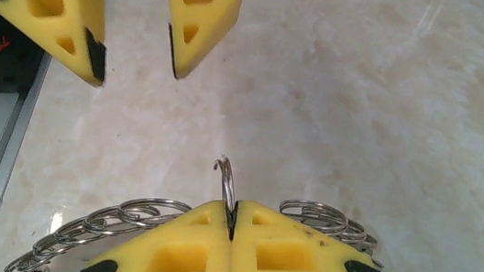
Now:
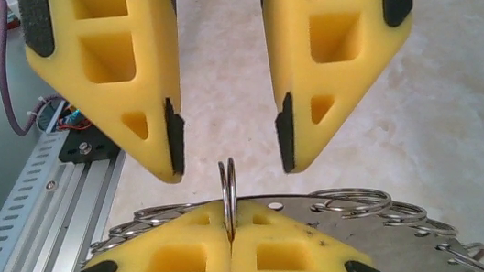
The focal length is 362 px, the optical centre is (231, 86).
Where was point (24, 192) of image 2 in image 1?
out of view
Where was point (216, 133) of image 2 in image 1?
[143, 81]
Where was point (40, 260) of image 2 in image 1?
out of view
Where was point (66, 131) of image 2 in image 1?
out of view
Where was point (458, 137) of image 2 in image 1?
[351, 111]
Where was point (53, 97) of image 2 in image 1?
out of view
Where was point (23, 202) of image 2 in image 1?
out of view
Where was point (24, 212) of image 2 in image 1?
out of view
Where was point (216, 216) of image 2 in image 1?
on the gripper
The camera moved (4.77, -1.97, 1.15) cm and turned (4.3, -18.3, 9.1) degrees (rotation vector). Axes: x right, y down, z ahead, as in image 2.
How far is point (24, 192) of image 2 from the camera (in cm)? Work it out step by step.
In image 1: out of view, so can't triangulate
Depth ≈ 37.9 cm
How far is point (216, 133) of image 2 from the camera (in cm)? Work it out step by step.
In image 1: (143, 81)
Lens distortion: small
With the camera's turn undone = (143, 81) rotated by (-4.3, 18.3, -9.1) degrees = (262, 113)
Parallax in x = 262 − 216 = 46 px
Pixels from centre = 262 − 231 = 31 px
Depth = (focal length × move right − pixels from centre × move ahead) ÷ parallax = (362 × 4.77 − 31 × 1.15) ÷ 46 = (1726.74 − 35.65) ÷ 46 = 1691.09 ÷ 46 = 36.8 cm
